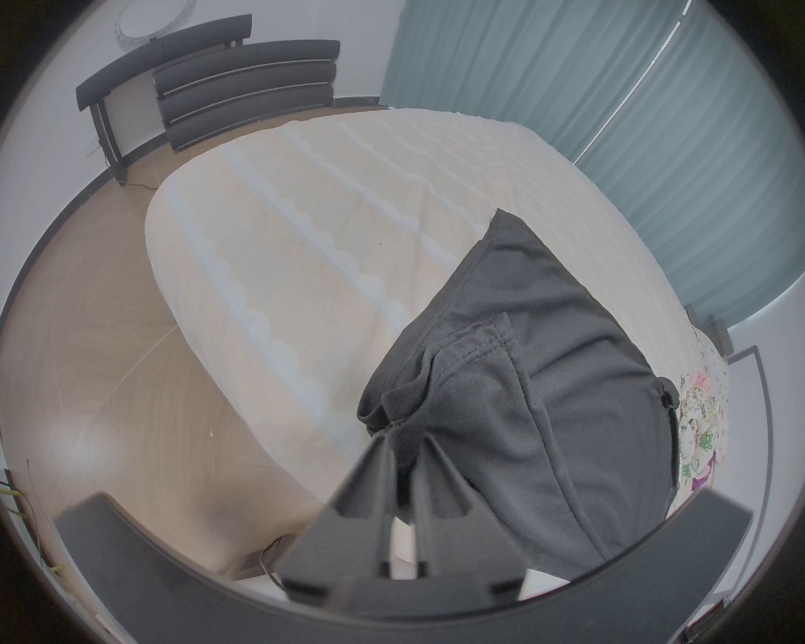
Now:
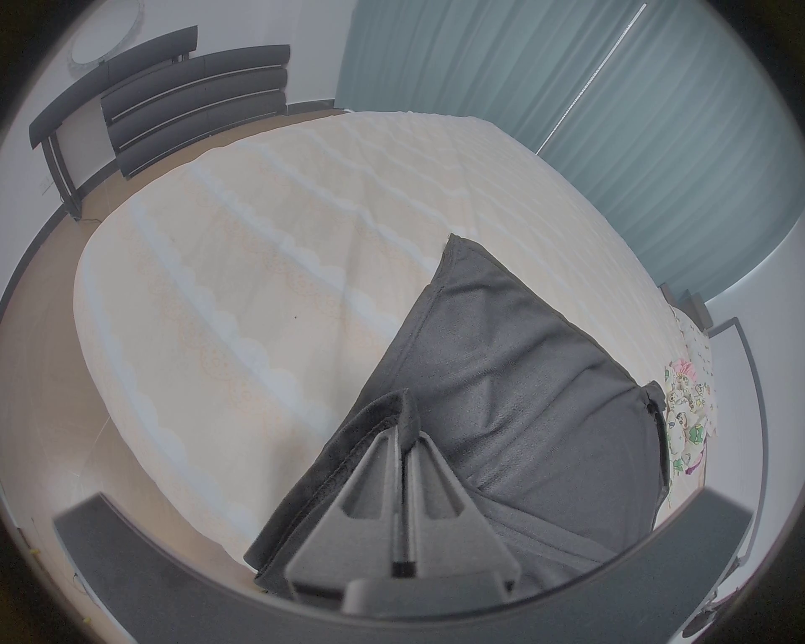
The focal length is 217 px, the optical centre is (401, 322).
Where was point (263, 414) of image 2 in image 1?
[350, 304]
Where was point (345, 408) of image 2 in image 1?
[416, 311]
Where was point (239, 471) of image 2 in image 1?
[321, 347]
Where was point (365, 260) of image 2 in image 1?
[431, 216]
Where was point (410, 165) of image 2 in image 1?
[461, 157]
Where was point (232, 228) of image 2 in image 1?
[324, 178]
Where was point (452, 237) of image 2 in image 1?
[498, 210]
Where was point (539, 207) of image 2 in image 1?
[571, 207]
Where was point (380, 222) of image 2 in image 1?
[441, 193]
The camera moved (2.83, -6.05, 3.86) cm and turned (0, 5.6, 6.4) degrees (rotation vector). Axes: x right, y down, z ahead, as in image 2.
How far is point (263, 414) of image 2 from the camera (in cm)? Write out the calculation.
Same point in image 1: (350, 304)
Lens distortion: too large to triangulate
Depth ≈ 10.6 cm
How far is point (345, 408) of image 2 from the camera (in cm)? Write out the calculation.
Same point in image 1: (416, 311)
Lens distortion: small
Without the rotation = (416, 311) rotated by (0, -5.6, -6.4) degrees = (393, 311)
Parallax in y = 311 - 408 = -97 px
Pixels from centre = 311 - 322 = -11 px
Depth = (focal length · move down - pixels from centre · move ahead) / parallax = (217 · (-6.05) - (-11) · 3.86) / (-97) = (-1312.85 - (-42.46)) / (-97) = -1270.39 / (-97) = 13.1 cm
